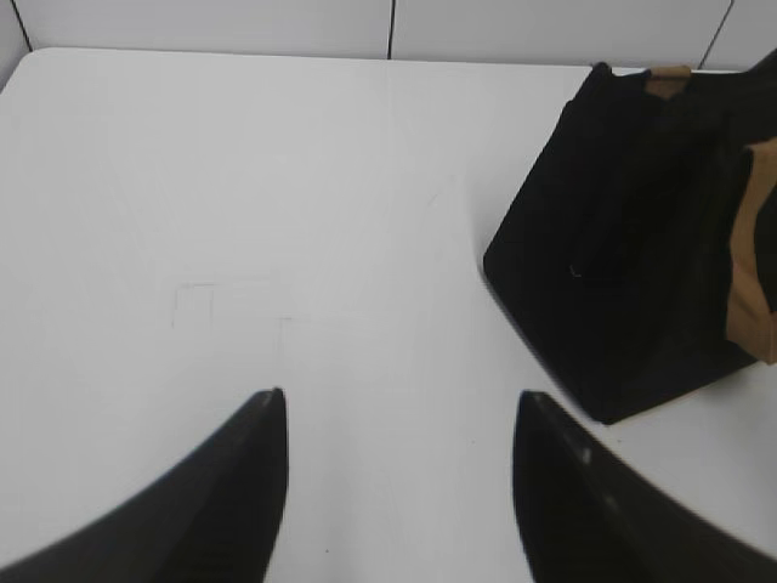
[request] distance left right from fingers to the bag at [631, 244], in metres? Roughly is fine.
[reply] right by 0.12 metres
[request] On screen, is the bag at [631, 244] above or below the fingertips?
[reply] above
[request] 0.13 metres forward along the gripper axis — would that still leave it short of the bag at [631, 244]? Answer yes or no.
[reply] yes
